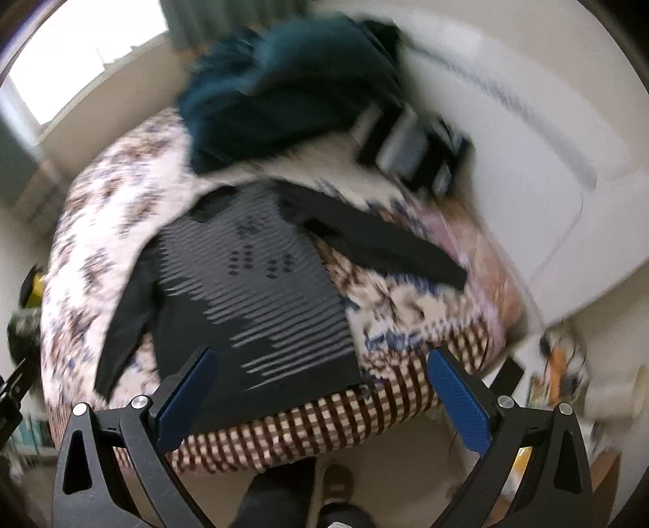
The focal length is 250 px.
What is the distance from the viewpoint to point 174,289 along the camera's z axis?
52.7 cm

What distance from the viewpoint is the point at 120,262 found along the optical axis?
714 mm

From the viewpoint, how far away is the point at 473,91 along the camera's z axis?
1.288 feet

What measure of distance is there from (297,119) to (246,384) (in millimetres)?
668

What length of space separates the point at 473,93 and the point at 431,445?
3.714 ft

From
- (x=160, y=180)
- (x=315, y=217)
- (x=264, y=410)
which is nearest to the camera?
(x=264, y=410)

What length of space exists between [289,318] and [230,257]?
8.03 inches

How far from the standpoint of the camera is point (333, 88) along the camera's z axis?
544mm

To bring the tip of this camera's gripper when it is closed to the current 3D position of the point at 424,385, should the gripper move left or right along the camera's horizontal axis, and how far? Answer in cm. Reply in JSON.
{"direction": "right", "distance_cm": 18.2}

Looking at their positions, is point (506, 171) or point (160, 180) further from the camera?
point (160, 180)

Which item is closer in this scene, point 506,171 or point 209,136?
point 506,171

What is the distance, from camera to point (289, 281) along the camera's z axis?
0.501 metres

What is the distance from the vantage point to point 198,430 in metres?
0.380

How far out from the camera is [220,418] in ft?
1.281

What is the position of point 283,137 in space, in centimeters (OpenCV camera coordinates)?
(-11.7, -40.3, 64.6)

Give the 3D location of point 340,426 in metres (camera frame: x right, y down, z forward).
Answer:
(0.030, 0.263, 0.379)

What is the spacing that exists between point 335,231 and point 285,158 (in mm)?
315

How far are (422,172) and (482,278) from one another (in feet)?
0.924

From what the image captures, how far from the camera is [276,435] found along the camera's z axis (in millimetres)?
375

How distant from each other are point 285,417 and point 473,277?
0.473m

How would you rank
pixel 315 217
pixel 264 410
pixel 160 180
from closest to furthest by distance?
pixel 264 410 < pixel 315 217 < pixel 160 180

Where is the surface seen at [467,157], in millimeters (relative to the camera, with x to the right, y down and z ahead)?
(375, -308, 523)

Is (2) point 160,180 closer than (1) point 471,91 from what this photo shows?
No

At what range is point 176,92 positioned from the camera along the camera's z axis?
1.173 m

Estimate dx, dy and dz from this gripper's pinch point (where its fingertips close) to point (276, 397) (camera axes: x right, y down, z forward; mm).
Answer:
(-85, 180, 276)

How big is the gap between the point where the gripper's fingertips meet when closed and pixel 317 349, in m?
0.322

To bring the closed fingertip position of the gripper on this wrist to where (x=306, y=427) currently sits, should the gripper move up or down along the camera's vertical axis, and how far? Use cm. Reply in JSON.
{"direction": "down", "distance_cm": 22.8}
